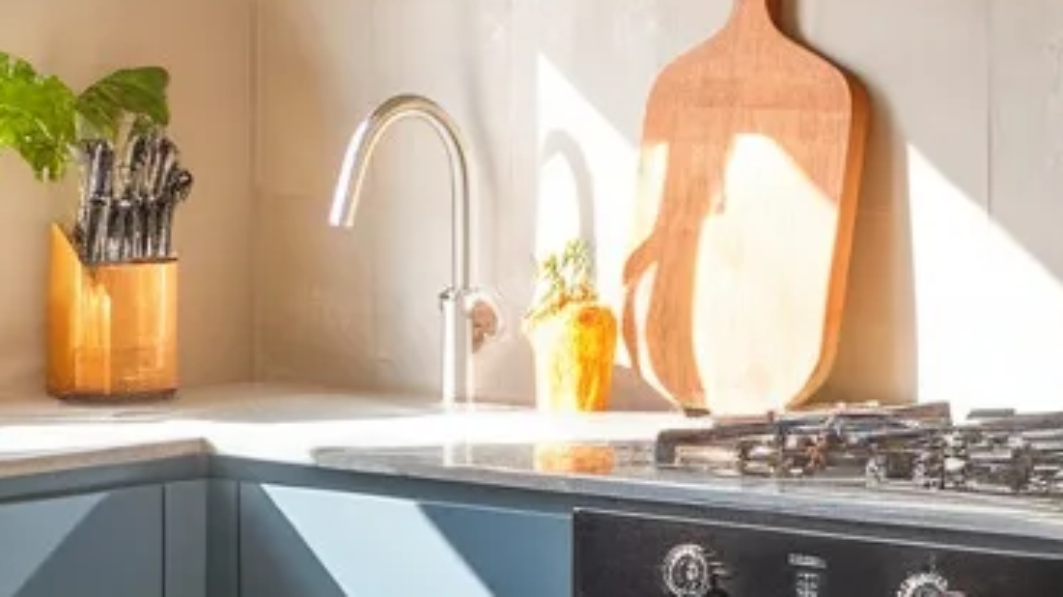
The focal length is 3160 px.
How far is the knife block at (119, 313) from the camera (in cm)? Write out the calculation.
Edges: (60, 226), (61, 401)
True span ≈ 22.8 cm
Span in the image = sqrt((61 - 60)^2 + (401 - 226)^2) = 175 px
Distance from the camera = focal length * true span / span in the image = 3160 * 22.8 / 175 = 411.7 cm
